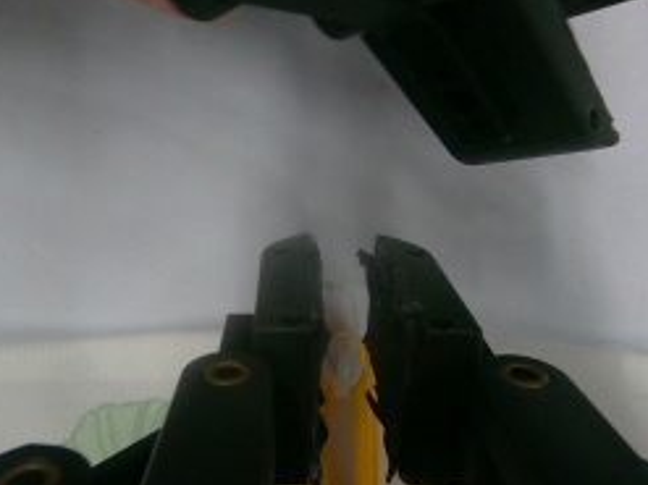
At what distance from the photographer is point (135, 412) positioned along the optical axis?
0.381 ft

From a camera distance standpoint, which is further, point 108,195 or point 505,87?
point 108,195

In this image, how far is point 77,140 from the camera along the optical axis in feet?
0.41

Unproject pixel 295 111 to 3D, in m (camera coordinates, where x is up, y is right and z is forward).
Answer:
(0.031, -0.007, 0.135)

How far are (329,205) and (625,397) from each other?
78mm

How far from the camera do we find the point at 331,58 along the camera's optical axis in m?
0.14

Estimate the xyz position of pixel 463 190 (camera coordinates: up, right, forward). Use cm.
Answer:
(1.2, 3.2, 13.7)

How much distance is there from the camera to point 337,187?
5.24 inches

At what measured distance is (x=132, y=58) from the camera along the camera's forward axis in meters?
0.13

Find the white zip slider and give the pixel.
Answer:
(339, 326)

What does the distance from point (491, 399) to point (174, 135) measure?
0.314 feet

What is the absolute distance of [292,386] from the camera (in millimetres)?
68

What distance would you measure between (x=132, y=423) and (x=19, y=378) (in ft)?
0.08

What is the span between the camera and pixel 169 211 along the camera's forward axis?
0.414 ft

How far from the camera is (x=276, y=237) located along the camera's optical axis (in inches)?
5.06

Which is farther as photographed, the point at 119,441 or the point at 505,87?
the point at 119,441

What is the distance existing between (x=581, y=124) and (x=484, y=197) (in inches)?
2.24
